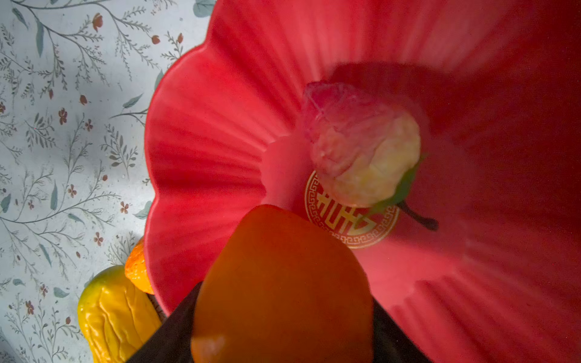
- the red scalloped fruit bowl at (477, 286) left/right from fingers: right 11.0 cm
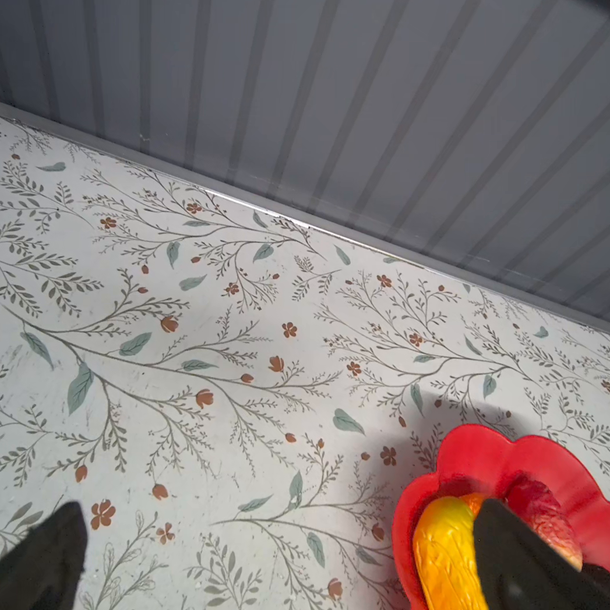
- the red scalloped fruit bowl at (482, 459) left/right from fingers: right 17.9 cm
